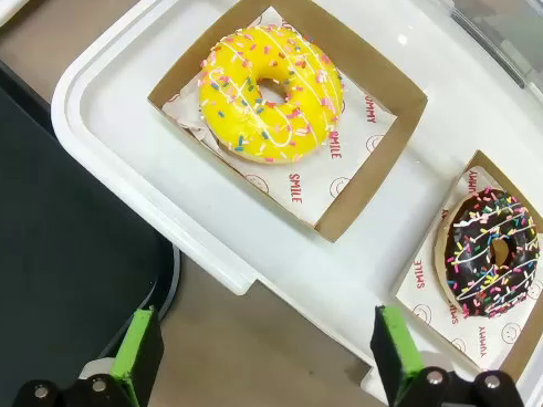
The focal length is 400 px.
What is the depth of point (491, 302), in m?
0.234
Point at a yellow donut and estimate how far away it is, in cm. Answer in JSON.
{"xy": [264, 132], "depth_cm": 23.2}
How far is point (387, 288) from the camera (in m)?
0.262
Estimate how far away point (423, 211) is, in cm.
27.6
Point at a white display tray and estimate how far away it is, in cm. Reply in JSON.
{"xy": [170, 181], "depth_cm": 25.1}
